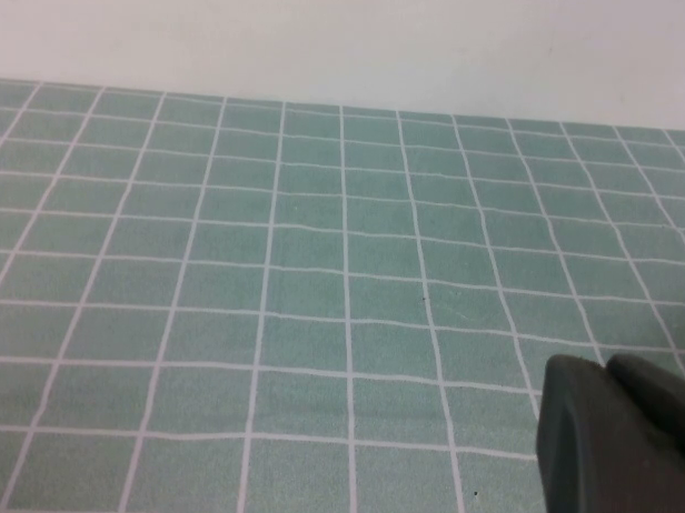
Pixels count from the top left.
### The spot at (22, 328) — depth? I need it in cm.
37.1

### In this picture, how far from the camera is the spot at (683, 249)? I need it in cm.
48.8

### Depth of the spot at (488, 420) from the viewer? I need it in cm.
35.5

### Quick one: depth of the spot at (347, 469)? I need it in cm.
32.6

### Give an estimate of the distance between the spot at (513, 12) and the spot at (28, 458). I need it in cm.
46.5

